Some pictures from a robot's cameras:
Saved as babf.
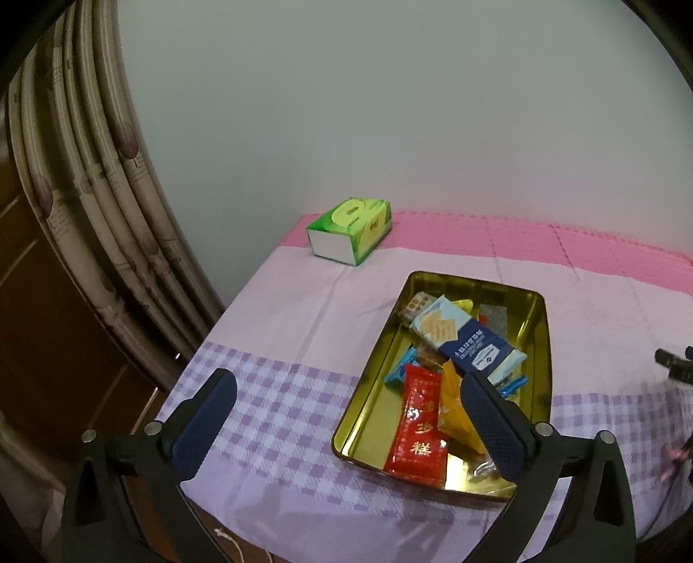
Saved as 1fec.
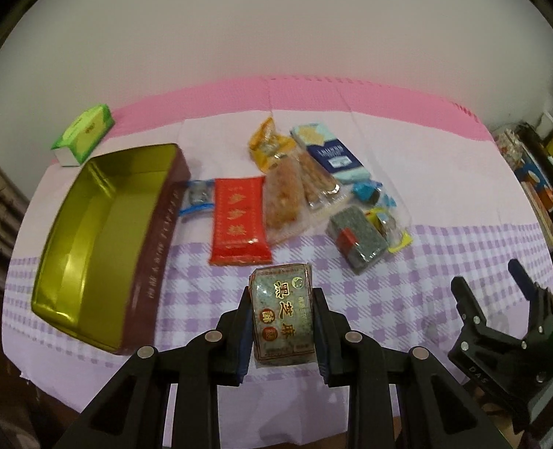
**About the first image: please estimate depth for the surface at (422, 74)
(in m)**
About 0.341 metres.

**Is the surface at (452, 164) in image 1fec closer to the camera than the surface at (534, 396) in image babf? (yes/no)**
No.

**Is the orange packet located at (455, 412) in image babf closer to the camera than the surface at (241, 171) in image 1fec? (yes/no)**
Yes.

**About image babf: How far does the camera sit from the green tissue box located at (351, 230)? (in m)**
About 0.407 metres.

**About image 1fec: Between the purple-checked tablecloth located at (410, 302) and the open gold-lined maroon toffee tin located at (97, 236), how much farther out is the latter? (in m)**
About 0.038 metres.

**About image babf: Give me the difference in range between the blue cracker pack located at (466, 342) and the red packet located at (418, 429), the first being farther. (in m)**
About 0.039 metres.

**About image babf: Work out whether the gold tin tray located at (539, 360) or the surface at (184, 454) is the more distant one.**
The gold tin tray located at (539, 360).

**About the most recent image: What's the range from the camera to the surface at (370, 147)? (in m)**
About 0.311 metres.

